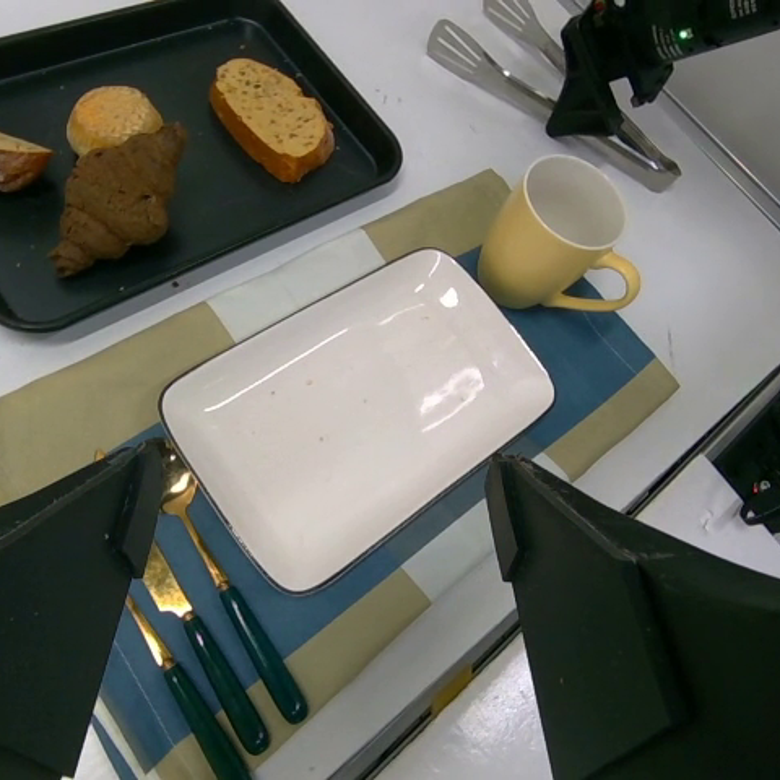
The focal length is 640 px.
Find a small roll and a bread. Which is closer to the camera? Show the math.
Small roll: at (109, 114), depth ≈ 44.7 cm
Bread: at (275, 122), depth ≈ 50.3 cm
Depths: 44.7 < 50.3
Answer: small roll
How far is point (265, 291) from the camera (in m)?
0.453
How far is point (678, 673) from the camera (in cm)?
6.9
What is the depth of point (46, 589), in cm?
10.1
